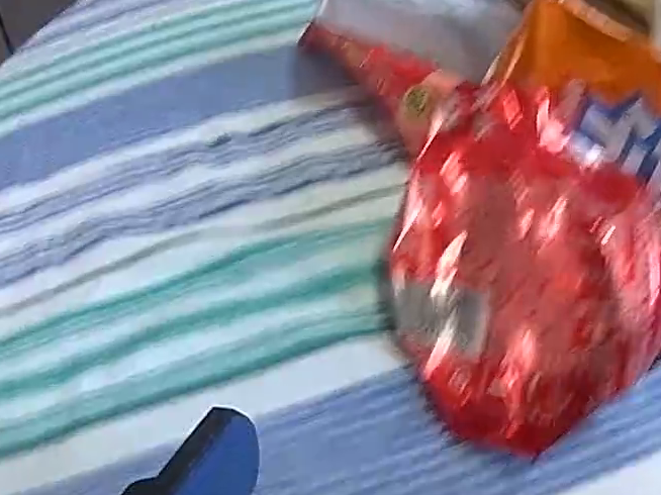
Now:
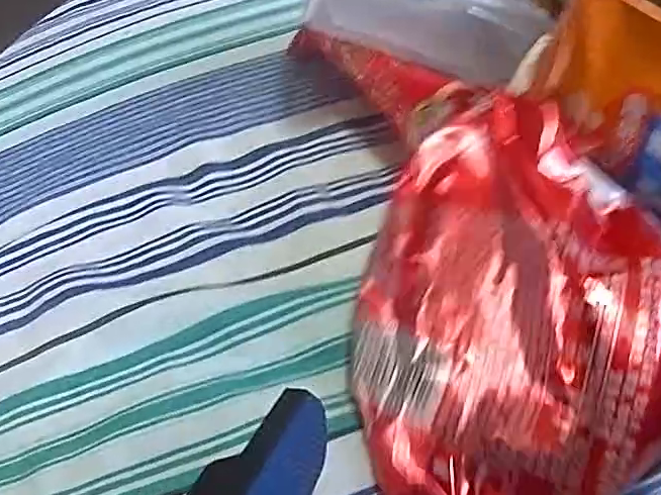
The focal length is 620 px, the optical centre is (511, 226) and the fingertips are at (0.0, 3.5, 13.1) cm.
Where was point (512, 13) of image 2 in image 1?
[491, 16]
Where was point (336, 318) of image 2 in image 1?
[337, 257]
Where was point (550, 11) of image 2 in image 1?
[526, 16]
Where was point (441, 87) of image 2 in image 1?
[427, 75]
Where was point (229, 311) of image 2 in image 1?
[248, 252]
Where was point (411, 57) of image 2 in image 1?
[404, 52]
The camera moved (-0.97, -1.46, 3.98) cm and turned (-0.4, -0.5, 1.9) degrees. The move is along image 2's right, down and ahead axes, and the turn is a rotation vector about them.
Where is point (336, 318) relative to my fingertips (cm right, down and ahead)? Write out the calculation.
Same point in image 1: (337, 257)
Lens distortion: small
Corrected for the turn = (337, 257) rotated by (0.4, 0.5, -1.9) degrees = (344, 258)
Disparity in y = 258 - 318 = -60 px
Pixels from centre = 258 - 226 = 32 px
Depth = (focal length × move down - pixels from centre × move ahead) / disparity = (620 × (-1.46) - 32 × 3.98) / (-60) = (-905.2 - 127.36) / (-60) = -1032.56 / (-60) = 17.2 cm
Right of the camera ≈ -5.0 cm
Down from the camera ≈ 2.7 cm
From the fingertips = (right, down, depth) - fingertips = (-5.0, 2.7, 17.2) - (0.0, 3.5, 13.1) = (-5.0, -0.8, 4.1) cm
Would closing now pinch that exact spot? no
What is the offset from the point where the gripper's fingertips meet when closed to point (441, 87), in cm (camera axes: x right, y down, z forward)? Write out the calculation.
Same point in image 1: (427, 75)
Lens distortion: too large to triangulate
Estimated depth ≈ 19.5 cm
Right of the camera ≈ -2.3 cm
Down from the camera ≈ -4.5 cm
From the fingertips = (right, down, depth) - fingertips = (-2.3, -4.5, 19.5) - (0.0, 3.5, 13.1) = (-2.3, -8.0, 6.4) cm
Would closing now pinch that exact spot? no
